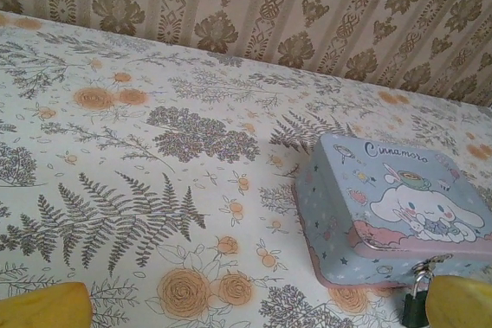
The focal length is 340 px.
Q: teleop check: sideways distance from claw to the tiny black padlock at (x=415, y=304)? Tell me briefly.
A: 13.9 cm to the right.
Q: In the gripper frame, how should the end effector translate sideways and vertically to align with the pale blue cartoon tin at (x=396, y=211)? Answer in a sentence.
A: Move the gripper 12.1 cm to the right and 8.3 cm down.
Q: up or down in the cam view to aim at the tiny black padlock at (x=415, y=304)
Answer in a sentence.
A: Shift down.
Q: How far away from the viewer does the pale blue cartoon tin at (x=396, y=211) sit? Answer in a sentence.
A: It's roughly 28.6 cm from the lens.
